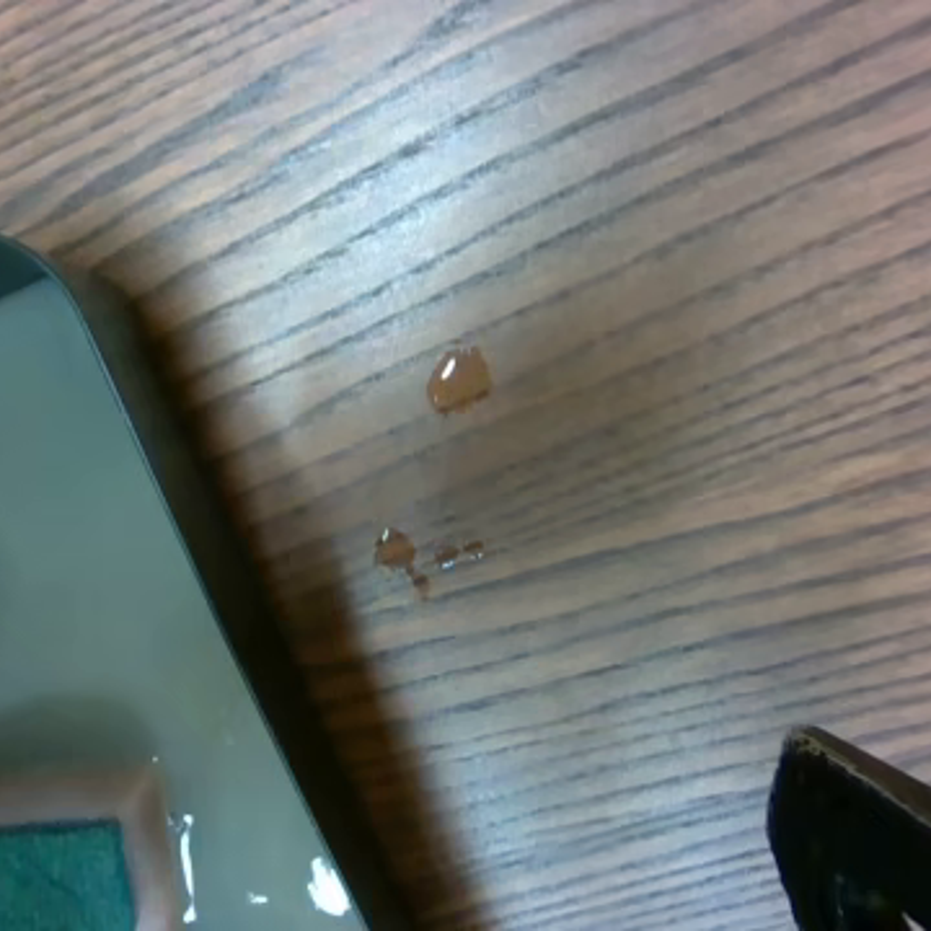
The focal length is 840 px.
**The gripper needs to line up with the green sponge at 42,870; what side-to-side move does that take, in meters? Answer in JSON. Positive means right.**
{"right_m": -0.07}

**how far away is the green sponge at 42,870 from the camera in this shot
(in meters) Answer in JSON.**
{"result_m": 0.19}

**Along the gripper frame's vertical axis, how far is the green sponge at 42,870 from where the gripper points, in meters? Answer in JSON. Positive means up.**
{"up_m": -0.10}

